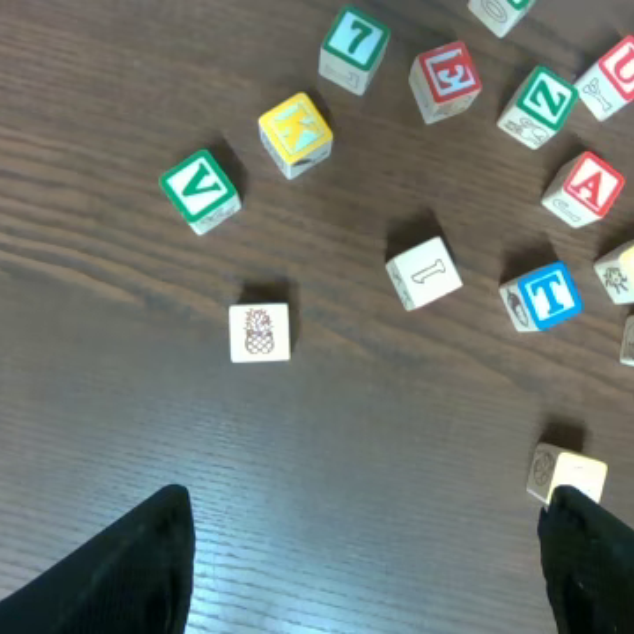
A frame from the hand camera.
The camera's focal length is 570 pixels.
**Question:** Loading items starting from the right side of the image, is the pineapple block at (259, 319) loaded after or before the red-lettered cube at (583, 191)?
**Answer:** After.

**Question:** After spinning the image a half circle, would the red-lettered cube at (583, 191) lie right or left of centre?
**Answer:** Left.

